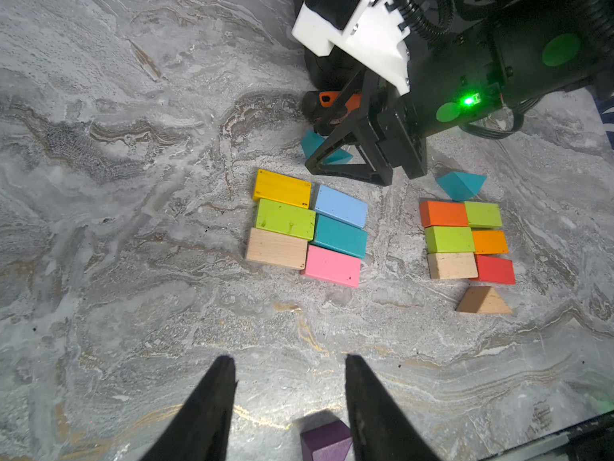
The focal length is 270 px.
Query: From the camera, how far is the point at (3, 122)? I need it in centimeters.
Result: That's 21.4 centimeters.
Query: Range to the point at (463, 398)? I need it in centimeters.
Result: 31.8 centimeters or so.
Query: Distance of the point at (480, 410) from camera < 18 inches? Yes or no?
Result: Yes.
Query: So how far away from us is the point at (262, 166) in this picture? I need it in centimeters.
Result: About 29.1 centimeters.
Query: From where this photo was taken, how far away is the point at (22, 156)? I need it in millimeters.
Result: About 214 millimeters.
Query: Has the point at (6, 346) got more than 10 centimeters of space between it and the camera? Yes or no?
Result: Yes.
